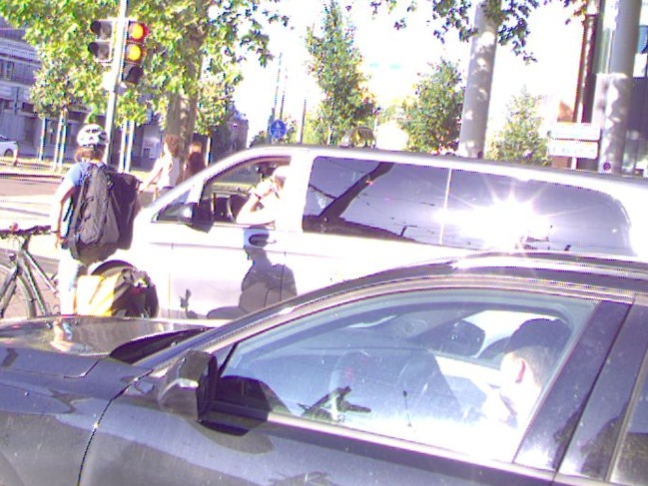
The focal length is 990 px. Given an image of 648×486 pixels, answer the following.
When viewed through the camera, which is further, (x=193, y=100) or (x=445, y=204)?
(x=193, y=100)

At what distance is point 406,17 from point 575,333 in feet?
52.2

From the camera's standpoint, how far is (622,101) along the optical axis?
35707 mm

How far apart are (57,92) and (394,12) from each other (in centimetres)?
2478

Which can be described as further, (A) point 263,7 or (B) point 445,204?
(A) point 263,7

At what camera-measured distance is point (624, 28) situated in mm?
35637

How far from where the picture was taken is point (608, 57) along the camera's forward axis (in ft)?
133

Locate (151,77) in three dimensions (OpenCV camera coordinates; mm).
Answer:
(-2851, -2617, 15860)

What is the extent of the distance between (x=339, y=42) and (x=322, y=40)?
0.77 m

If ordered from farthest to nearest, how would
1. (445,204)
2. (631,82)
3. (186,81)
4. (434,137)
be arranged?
(434,137), (631,82), (186,81), (445,204)

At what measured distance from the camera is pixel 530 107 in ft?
178

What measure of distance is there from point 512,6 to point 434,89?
24948 millimetres

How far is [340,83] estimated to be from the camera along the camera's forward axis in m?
36.9

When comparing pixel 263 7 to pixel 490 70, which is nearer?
pixel 263 7

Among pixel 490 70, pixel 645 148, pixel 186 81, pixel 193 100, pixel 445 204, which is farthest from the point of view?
pixel 645 148

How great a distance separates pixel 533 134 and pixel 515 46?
33.3 metres

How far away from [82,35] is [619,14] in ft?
82.9

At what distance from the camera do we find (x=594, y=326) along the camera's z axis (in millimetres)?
2183

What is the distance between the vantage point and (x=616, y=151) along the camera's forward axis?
3583cm

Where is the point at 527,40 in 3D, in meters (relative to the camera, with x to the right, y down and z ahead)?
(4.03, -3.93, 19.93)

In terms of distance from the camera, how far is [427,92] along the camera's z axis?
149ft

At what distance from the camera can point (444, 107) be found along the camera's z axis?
148 feet

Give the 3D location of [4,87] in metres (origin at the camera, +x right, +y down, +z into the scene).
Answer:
(-25.92, -12.12, 77.45)
